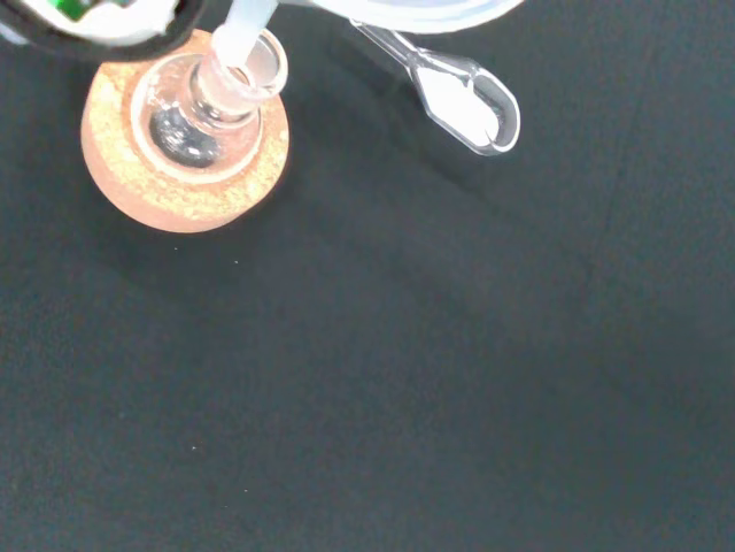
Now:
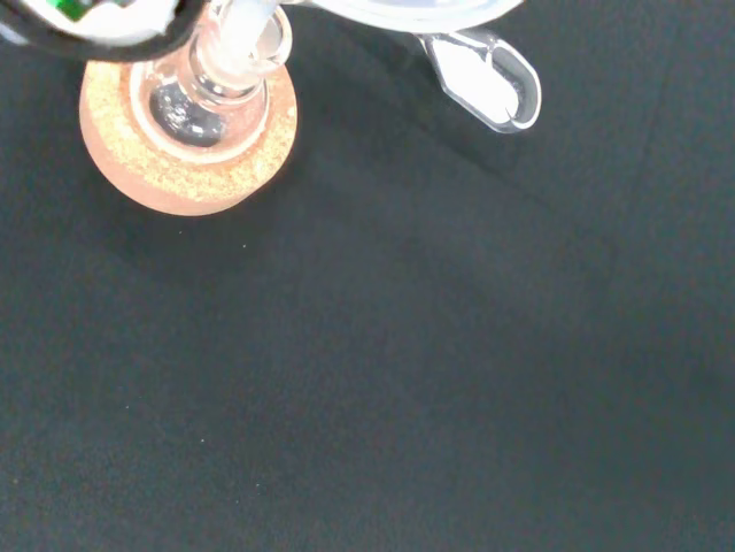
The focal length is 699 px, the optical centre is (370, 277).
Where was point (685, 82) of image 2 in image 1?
[658, 107]
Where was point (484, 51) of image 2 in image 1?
[466, 78]
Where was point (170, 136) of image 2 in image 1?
[168, 158]
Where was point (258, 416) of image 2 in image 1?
[248, 425]
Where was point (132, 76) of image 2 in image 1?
[134, 101]
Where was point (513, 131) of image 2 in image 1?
[494, 154]
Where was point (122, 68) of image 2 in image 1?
[124, 94]
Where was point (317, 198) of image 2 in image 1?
[306, 216]
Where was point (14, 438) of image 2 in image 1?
[14, 445]
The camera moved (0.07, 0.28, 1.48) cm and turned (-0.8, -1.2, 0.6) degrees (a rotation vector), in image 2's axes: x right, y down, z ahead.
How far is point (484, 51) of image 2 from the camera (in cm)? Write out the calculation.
In image 1: (466, 78)
Lens distortion: small
With the camera's turn undone = (466, 78) rotated by (0.8, 1.2, -0.6) degrees = (479, 66)
Shift in y = 66 - 51 = 15 px
Pixels from centre = 66 - 277 = -211 px
Depth = (focal length * move down - pixels from centre * move ahead) / shift = (699 * 0.28 - (-211) * 1.48) / 15 = (195.72 - (-312.28)) / 15 = 508 / 15 = 33.9 cm
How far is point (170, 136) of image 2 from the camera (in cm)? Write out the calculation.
In image 1: (168, 158)
Lens distortion: small
With the camera's turn undone = (168, 158) rotated by (0.8, 1.2, -0.6) degrees = (182, 151)
Shift in y = 151 - 136 = 15 px
Pixels from centre = 151 - 277 = -126 px
Depth = (focal length * move down - pixels from centre * move ahead) / shift = (699 * 0.28 - (-126) * 1.48) / 15 = (195.72 - (-186.48)) / 15 = 382.2 / 15 = 25.5 cm
